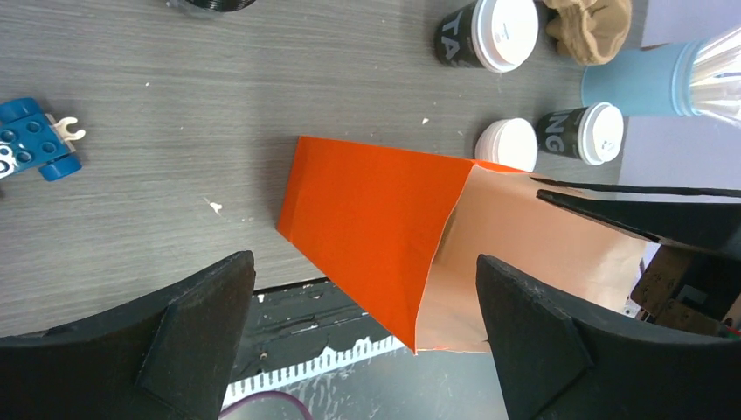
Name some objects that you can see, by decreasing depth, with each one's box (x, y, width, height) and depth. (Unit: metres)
blue plastic cup: [582, 40, 123, 76]; 0.555 m
white round lid: [581, 102, 44, 61]; 0.531 m
white round lid: [494, 118, 44, 54]; 0.530 m
white round lid: [484, 0, 55, 66]; 0.408 m
blue toy brick figure: [0, 98, 86, 83]; 0.274 m

